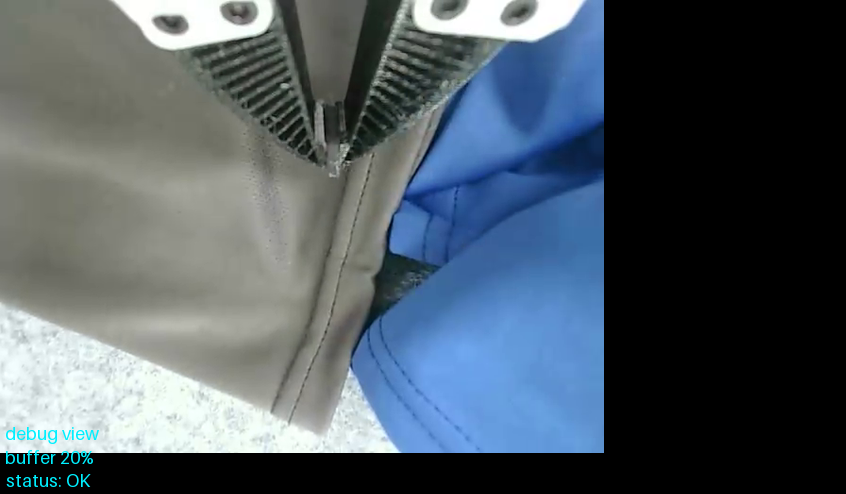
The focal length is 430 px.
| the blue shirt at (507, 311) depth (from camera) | 8.8 cm |
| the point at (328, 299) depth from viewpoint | 13.8 cm |
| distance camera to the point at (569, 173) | 11.0 cm |
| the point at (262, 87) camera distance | 9.2 cm |
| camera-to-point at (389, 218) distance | 12.7 cm |
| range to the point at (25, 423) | 15.1 cm |
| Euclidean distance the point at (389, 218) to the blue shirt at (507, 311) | 4.8 cm |
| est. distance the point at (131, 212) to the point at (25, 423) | 8.7 cm |
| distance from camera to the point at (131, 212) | 13.6 cm |
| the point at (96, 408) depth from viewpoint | 15.0 cm |
